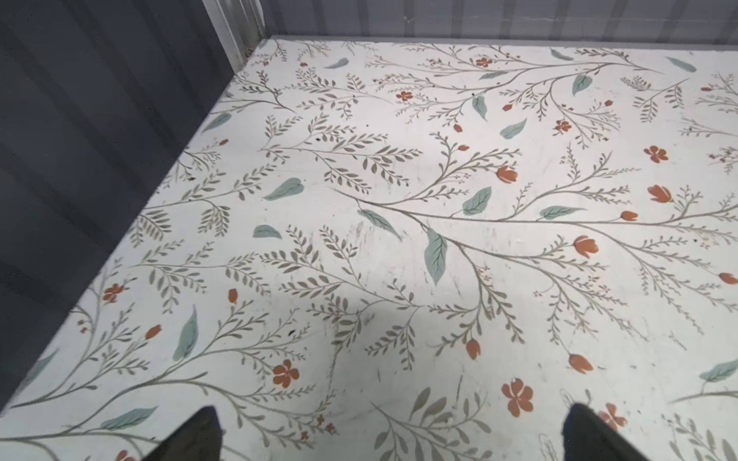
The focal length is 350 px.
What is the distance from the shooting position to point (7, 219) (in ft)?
0.85

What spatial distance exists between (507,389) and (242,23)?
1.547 feet

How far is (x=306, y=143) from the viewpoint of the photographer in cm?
30.8

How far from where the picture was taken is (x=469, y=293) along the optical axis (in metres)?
0.21

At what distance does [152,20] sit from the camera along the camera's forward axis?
351mm

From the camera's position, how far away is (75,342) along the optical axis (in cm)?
23.0

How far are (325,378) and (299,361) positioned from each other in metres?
0.02

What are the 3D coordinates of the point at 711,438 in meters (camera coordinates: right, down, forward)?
(0.165, 0.094, 0.157)

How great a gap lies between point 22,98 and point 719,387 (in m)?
0.46

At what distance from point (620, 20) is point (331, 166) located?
35.1 centimetres

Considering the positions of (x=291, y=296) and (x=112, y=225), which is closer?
(x=291, y=296)

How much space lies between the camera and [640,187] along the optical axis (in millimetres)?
239

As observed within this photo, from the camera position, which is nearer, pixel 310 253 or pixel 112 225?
pixel 310 253

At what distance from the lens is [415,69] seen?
34.9cm

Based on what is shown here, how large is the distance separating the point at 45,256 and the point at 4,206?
44 mm

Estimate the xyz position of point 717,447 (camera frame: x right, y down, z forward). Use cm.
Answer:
(16.6, 9.7, 15.5)

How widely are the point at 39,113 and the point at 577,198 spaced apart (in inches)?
15.66

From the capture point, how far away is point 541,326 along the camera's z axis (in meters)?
0.20

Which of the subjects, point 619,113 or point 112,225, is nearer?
point 619,113

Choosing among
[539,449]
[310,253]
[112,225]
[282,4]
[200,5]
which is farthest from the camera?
[282,4]

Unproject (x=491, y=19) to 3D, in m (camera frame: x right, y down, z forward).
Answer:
(0.141, -0.227, 0.386)

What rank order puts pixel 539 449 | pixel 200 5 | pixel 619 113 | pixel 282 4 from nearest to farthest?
pixel 539 449 → pixel 619 113 → pixel 200 5 → pixel 282 4

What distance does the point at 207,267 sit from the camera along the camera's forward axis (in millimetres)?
249
